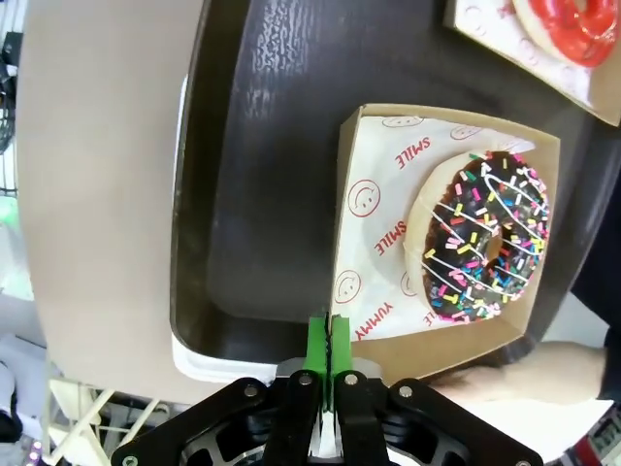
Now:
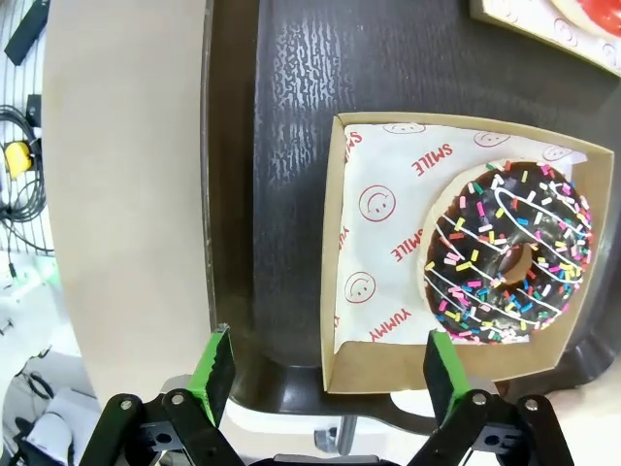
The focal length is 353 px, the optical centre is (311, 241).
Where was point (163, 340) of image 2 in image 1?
[115, 282]
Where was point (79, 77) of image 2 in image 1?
[63, 19]
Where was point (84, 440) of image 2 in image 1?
[27, 388]
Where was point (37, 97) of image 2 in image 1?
[16, 35]
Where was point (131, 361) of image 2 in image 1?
[82, 303]
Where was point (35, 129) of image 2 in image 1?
[9, 67]
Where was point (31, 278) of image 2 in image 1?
out of view
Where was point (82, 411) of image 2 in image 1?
[25, 358]
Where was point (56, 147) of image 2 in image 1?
[31, 85]
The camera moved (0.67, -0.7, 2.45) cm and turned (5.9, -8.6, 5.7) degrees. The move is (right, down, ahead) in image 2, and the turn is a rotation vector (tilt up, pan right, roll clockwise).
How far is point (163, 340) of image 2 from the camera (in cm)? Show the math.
In image 1: (115, 282)
Lens distortion: too large to triangulate
Depth by eye ≈ 45.2 cm
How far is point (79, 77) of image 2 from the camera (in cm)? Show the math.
In image 1: (63, 19)
Lens distortion: too large to triangulate
Depth by eye ≈ 32.7 cm
